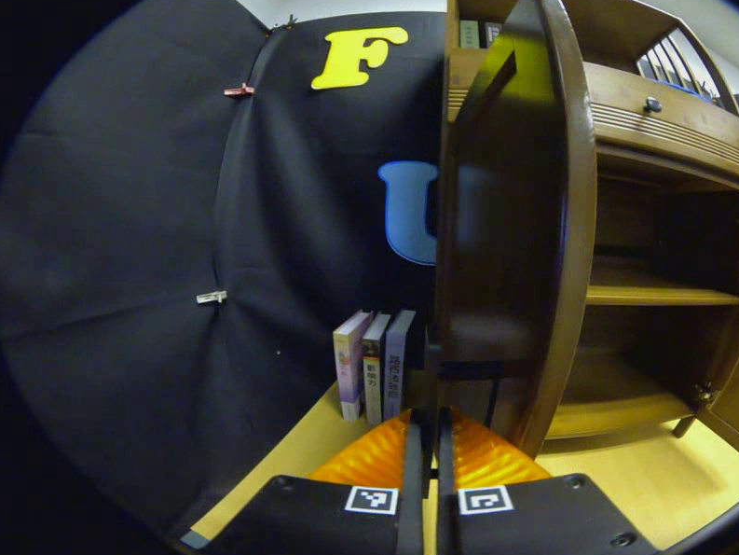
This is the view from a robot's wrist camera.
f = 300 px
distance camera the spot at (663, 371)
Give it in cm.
around 40.6 centimetres
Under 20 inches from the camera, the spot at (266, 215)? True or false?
false
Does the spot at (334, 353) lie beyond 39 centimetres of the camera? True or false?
true
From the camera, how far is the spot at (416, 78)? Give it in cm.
around 68.6 centimetres
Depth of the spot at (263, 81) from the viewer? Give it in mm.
around 741 millimetres
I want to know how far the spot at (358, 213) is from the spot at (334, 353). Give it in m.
around 0.494 metres
